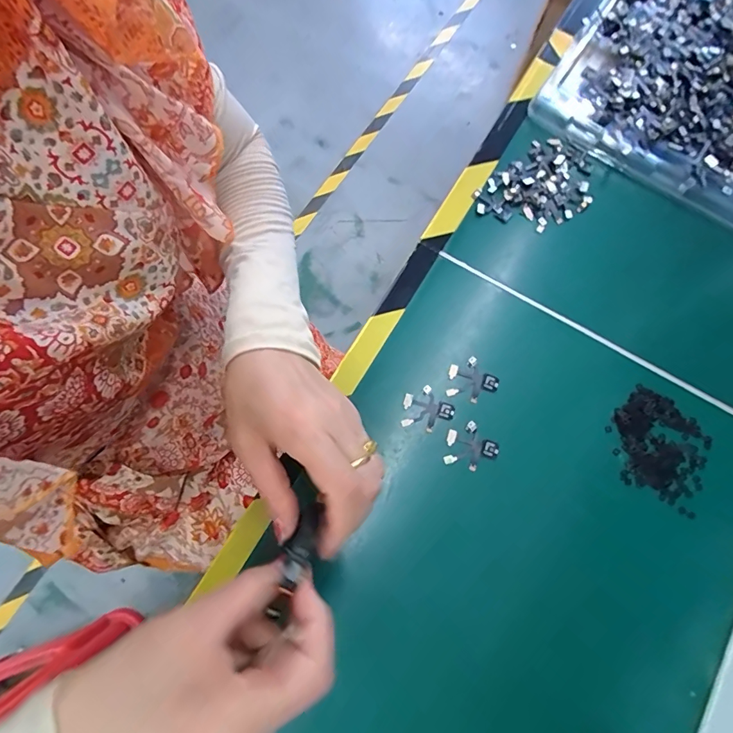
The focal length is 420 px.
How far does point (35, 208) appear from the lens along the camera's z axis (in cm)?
19.0

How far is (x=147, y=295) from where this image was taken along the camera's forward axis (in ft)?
0.816

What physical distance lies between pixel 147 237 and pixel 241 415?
111 millimetres

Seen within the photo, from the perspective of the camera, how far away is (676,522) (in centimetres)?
28.2

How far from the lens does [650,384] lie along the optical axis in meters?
0.302

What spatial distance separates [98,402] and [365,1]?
1.908 metres

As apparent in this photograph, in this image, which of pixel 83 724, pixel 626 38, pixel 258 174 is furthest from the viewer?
pixel 626 38

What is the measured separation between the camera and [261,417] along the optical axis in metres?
0.224

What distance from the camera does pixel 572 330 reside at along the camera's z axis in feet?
1.023

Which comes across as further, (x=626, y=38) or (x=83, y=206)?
(x=626, y=38)

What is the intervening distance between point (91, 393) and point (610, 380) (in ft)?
1.106

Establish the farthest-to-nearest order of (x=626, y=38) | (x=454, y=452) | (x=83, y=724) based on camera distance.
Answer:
(x=626, y=38), (x=454, y=452), (x=83, y=724)

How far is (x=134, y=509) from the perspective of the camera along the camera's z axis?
358 mm

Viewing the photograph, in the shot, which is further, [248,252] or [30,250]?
[248,252]

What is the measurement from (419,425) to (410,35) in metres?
1.678

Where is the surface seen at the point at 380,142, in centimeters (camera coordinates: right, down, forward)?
(4.7, -73.2, 136.2)

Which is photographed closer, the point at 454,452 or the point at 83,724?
the point at 83,724

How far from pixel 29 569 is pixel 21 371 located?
3.541ft

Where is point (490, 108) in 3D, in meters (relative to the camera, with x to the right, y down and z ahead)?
(0.396, -0.827, 1.338)

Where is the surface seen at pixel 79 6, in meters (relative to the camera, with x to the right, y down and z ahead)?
(-0.114, -0.143, 0.166)

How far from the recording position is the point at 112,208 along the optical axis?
0.703ft

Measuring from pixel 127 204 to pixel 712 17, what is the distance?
0.507 m

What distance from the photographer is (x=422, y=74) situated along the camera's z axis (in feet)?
4.505
